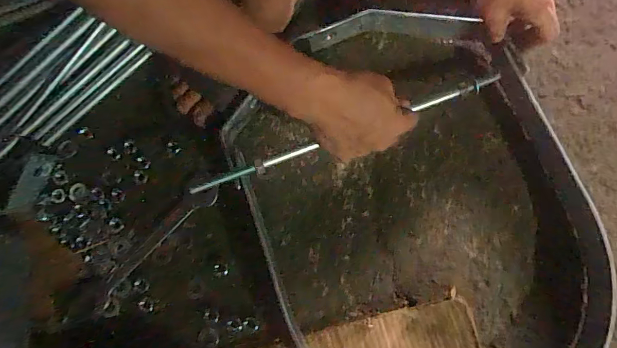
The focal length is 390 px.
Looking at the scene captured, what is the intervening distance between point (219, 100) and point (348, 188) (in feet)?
0.669

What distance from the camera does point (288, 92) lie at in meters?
0.374

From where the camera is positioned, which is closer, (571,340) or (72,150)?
(571,340)

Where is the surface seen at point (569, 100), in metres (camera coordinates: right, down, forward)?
(0.351, -0.099, 0.504)

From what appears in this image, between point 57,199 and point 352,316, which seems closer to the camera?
point 352,316

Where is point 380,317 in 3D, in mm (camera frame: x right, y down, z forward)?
(88, 174, 464)

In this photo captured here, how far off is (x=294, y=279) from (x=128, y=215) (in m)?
0.236

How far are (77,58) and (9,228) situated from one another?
23.2 cm

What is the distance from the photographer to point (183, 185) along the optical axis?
532mm

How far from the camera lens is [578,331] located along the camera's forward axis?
1.466ft

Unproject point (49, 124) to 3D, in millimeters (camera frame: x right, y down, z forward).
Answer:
(-344, -66, 527)

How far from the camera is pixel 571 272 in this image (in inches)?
18.22

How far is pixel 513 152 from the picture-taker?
0.501 meters

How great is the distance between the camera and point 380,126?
1.315 ft

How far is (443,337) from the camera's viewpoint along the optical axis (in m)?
0.452

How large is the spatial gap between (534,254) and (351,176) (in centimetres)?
24.9

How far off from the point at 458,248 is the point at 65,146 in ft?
1.773

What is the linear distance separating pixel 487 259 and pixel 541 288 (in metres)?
0.071

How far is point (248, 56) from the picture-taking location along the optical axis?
354 millimetres

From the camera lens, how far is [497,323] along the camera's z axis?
1.514 ft

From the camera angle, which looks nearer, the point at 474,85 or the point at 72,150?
the point at 474,85
